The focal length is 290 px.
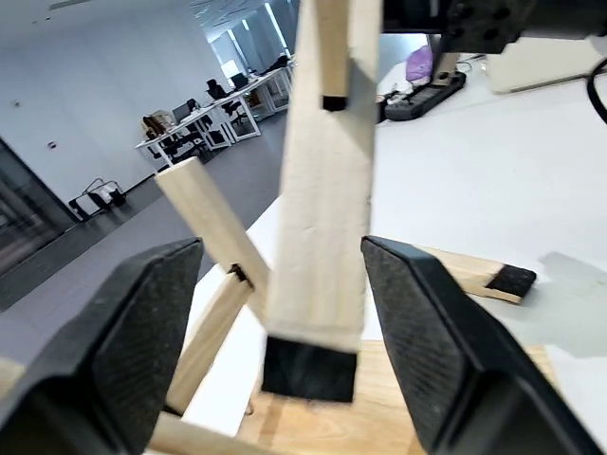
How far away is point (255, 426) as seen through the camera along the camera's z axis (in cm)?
27.9

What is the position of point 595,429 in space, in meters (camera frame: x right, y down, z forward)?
(0.190, 0.123, 0.181)

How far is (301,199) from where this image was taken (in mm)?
130

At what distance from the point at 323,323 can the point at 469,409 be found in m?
0.07

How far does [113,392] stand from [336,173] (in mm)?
110

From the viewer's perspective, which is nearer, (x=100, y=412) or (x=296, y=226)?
(x=100, y=412)

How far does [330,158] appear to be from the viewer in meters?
0.13

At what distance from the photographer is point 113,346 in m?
0.06

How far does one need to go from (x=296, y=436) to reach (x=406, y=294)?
244 mm

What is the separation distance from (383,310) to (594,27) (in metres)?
0.23

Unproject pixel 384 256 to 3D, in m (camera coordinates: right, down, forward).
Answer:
(0.023, 0.004, 0.081)

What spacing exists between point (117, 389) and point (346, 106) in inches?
5.33

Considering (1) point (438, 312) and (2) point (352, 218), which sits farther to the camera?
(2) point (352, 218)

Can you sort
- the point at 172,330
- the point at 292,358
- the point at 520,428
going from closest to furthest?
the point at 520,428, the point at 172,330, the point at 292,358

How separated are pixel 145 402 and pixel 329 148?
11.6cm

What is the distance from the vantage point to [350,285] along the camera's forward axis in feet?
0.40

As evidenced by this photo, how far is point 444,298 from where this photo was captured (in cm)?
6.0

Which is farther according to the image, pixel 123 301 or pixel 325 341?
pixel 325 341

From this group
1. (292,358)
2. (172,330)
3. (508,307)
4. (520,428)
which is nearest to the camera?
(520,428)

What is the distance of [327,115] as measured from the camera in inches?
5.38

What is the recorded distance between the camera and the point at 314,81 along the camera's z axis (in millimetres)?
138

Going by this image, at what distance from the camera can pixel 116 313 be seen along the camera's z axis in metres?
0.06

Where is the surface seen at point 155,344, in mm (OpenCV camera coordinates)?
(-36, 25, 70)
